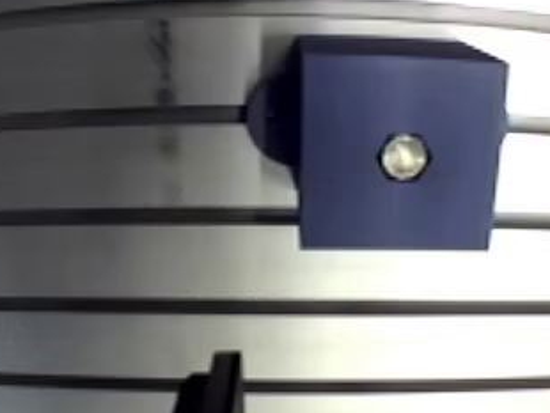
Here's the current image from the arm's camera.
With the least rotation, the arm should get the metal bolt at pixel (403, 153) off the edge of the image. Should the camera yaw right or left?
Left.
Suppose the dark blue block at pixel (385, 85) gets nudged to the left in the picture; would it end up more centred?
Yes.
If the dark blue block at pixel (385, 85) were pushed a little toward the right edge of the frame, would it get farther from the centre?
Yes.
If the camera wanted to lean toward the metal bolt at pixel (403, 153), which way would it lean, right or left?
Right.
